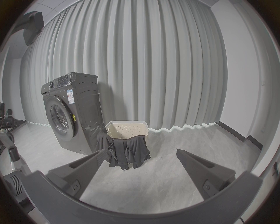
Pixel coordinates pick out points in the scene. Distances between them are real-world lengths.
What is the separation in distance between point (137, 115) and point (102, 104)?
1.711 ft

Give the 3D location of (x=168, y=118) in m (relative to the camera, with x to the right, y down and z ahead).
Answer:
(0.440, 0.104, 1.120)

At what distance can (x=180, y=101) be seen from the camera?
1.072 m

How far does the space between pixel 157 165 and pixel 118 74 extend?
113.5cm

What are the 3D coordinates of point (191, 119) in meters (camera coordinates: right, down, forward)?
(0.885, 0.140, 1.162)

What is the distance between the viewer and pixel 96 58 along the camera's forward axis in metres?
0.808

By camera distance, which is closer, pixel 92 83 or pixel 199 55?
pixel 92 83

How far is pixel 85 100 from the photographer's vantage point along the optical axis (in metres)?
0.602

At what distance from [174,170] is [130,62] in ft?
4.137

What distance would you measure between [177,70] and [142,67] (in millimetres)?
475

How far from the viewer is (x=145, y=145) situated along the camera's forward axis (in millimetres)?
527

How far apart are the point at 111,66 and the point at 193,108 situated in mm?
1363

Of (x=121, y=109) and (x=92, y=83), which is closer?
(x=92, y=83)

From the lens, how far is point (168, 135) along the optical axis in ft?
3.493

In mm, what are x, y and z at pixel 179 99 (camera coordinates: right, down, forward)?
(606, -193, 1068)

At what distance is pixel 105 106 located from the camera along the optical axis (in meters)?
1.025

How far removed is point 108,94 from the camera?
1.033 metres

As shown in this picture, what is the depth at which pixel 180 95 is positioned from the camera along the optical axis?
41.30 inches

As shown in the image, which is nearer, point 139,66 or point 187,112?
point 139,66

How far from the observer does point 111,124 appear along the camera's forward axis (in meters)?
0.736

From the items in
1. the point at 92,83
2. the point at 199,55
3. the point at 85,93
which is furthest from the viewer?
the point at 199,55

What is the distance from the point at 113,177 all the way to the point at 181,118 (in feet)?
3.902

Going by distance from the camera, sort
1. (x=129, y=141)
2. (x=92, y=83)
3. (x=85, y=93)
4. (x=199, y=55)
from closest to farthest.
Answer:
1. (x=129, y=141)
2. (x=85, y=93)
3. (x=92, y=83)
4. (x=199, y=55)
